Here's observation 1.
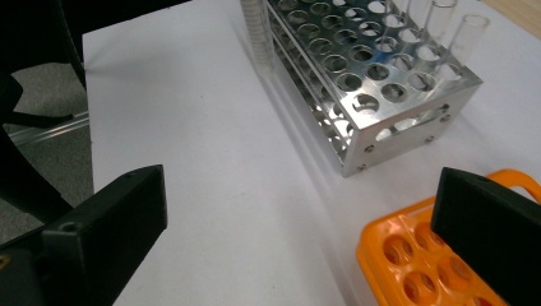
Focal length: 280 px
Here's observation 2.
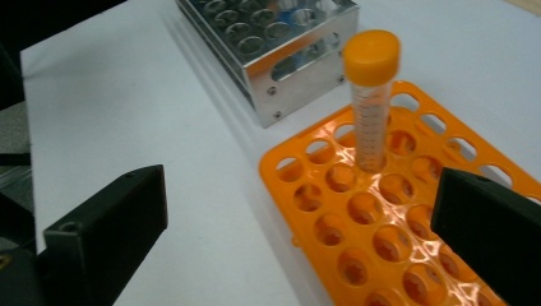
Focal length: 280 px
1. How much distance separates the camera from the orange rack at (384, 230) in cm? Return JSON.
{"estimate_cm": 15}
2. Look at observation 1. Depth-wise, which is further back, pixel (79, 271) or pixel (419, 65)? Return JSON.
{"estimate": "pixel (419, 65)"}
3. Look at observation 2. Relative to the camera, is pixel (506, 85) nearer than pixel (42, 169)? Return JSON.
{"estimate": true}
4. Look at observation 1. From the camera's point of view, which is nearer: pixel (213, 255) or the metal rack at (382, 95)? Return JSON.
{"estimate": "metal rack at (382, 95)"}
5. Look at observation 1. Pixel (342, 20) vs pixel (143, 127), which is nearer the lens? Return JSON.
{"estimate": "pixel (342, 20)"}
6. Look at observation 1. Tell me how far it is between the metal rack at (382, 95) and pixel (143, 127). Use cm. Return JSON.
{"estimate_cm": 24}
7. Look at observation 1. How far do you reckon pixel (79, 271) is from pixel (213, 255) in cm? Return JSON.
{"estimate_cm": 18}
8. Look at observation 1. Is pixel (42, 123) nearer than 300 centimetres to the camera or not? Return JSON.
{"estimate": true}
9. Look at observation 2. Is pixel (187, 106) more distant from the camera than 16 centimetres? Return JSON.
{"estimate": true}
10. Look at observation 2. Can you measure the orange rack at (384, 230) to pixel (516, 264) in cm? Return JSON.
{"estimate_cm": 9}
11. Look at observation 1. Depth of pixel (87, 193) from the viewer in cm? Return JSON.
{"estimate_cm": 105}
